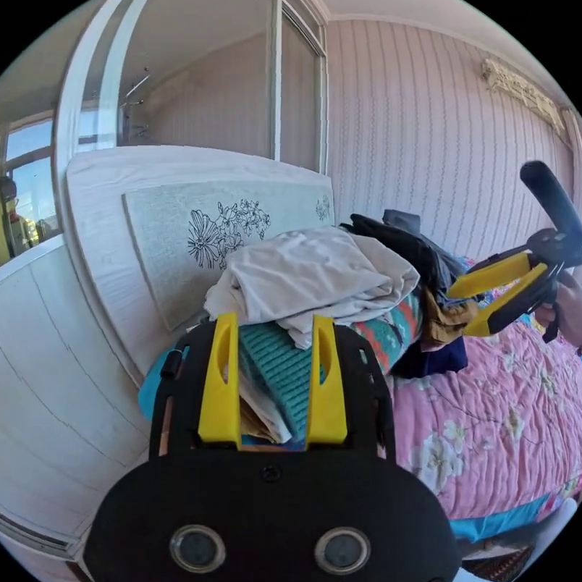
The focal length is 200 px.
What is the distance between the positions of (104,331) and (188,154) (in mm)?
559

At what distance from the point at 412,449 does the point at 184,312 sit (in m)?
0.72

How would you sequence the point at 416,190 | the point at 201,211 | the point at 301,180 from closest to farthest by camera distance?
the point at 201,211 → the point at 301,180 → the point at 416,190

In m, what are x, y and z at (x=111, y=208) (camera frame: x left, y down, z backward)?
(0.406, -0.202, -0.338)

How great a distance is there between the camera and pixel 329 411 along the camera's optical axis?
0.212 ft

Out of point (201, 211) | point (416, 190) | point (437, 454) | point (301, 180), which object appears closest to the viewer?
point (437, 454)

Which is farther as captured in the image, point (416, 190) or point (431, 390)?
point (416, 190)

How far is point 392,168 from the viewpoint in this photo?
6.203ft

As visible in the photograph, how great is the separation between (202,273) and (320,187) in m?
1.45

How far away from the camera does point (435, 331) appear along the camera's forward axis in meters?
0.37

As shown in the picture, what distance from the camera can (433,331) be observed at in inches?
14.51

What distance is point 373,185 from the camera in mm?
2080

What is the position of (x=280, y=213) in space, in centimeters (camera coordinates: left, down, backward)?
(5.3, -41.5, -105.2)

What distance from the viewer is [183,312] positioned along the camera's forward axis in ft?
1.88

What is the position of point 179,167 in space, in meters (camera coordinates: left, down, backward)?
(0.316, -0.367, -0.483)

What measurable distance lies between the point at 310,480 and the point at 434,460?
52.6 centimetres

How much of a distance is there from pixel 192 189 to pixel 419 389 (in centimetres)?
87.9

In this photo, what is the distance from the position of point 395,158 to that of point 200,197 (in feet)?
7.29

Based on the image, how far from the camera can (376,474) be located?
0.04 meters

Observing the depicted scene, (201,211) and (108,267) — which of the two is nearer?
(108,267)

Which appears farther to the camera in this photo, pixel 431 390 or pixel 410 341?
pixel 431 390

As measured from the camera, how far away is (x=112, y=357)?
16.62 inches

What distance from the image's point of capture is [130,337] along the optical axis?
0.42 metres
